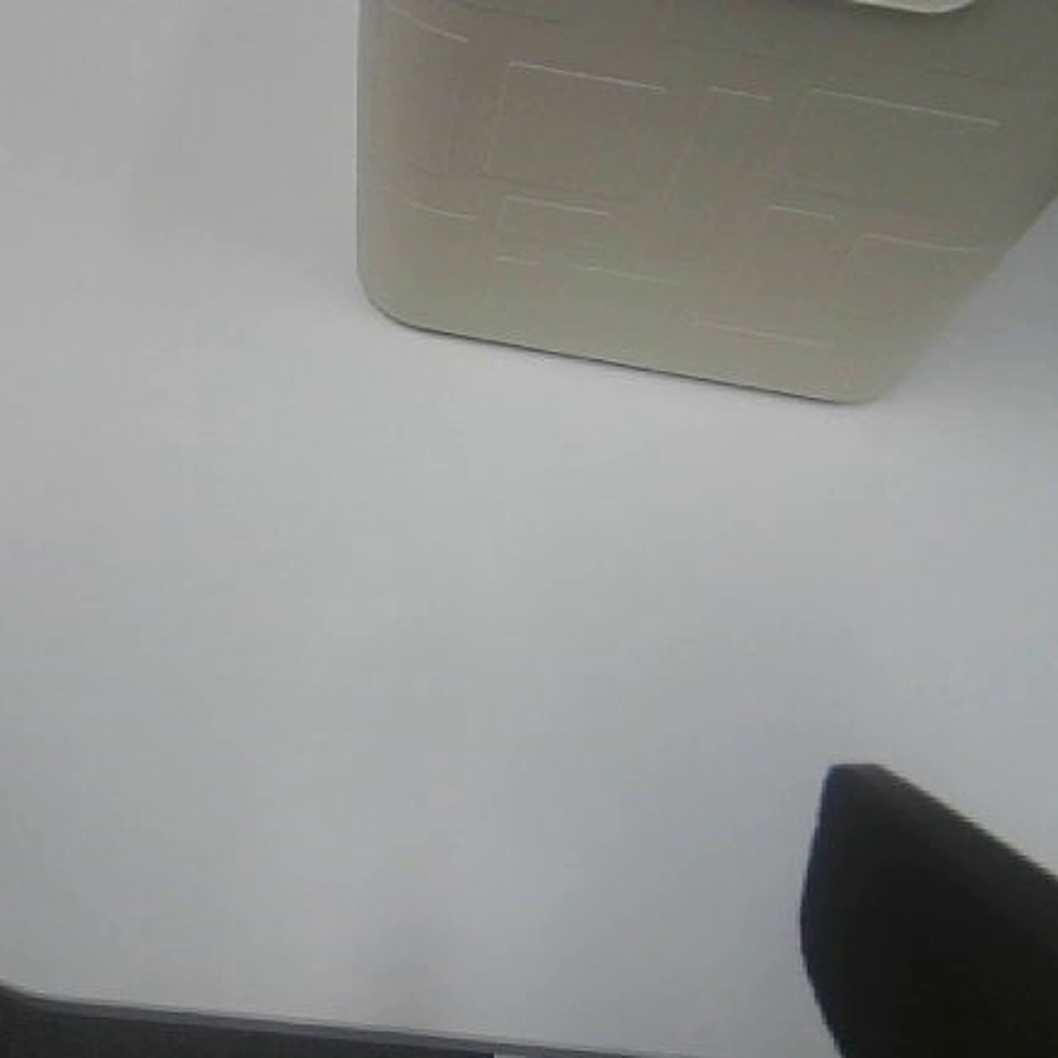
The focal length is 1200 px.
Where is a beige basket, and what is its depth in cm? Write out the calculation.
Position in the image: (704, 194)
Edge pixels: (357, 201), (1051, 201)
Apparent size = 1051 − 357 = 694 px
Actual size ≈ 20.8 cm
Depth = focal length × actual size ÷ apparent size = 1200 × 20.8 ÷ 694 = 36.0 cm
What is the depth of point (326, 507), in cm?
41.1
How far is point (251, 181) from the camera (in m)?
0.514
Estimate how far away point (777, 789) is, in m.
0.364
